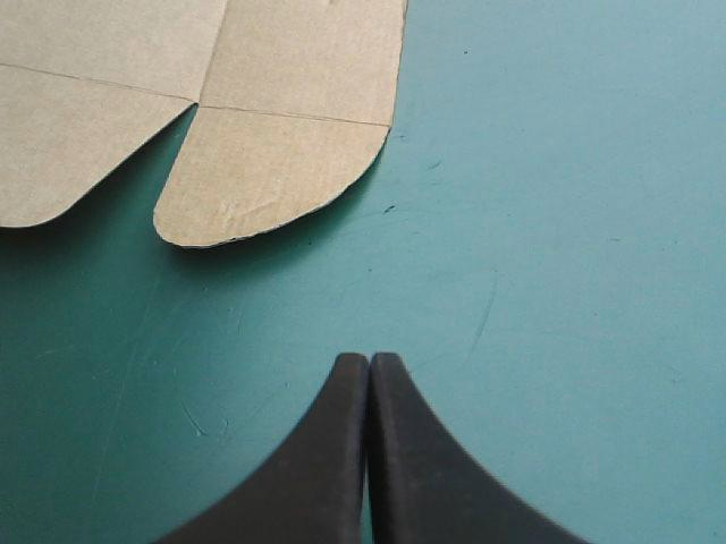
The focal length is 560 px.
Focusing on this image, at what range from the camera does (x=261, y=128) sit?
278mm

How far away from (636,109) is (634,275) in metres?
0.093

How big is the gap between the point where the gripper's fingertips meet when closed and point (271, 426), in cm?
11.1

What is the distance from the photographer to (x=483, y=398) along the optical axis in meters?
0.224

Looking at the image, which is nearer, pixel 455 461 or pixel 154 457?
pixel 455 461

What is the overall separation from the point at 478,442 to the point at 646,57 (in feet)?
0.727

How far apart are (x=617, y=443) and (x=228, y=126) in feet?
0.725

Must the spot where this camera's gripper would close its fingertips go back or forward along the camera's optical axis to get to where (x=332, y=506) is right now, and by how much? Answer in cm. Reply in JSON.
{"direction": "back", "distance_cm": 5.6}

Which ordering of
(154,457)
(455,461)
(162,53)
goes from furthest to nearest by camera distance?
(162,53) > (154,457) > (455,461)

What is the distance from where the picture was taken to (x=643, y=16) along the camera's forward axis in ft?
1.024

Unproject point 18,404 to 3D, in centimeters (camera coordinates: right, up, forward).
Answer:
(-13.6, -6.3, 22.4)

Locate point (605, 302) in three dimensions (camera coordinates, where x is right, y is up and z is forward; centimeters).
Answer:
(10.4, -2.4, 24.1)

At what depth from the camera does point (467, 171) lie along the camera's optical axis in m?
0.270

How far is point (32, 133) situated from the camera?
27.2cm

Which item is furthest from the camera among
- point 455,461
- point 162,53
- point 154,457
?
point 162,53

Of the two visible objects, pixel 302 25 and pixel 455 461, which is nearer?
pixel 455 461

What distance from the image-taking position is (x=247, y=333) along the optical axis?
0.236 meters

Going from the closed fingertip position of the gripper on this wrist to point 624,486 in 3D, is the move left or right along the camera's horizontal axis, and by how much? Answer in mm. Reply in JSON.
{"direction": "right", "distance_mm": 96}

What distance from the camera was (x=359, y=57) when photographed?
0.300m

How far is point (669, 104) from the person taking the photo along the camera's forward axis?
287 mm

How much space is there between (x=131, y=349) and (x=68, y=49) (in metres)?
0.174

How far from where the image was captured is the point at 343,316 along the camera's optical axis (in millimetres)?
239

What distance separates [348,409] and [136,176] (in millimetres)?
214

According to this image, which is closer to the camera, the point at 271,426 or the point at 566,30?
the point at 271,426

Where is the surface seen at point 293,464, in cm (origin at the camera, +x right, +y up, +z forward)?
(-0.9, -3.0, 7.7)

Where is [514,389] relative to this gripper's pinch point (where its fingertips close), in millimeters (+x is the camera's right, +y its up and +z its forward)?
(60, -26, 103)

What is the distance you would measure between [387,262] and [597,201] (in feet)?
0.339
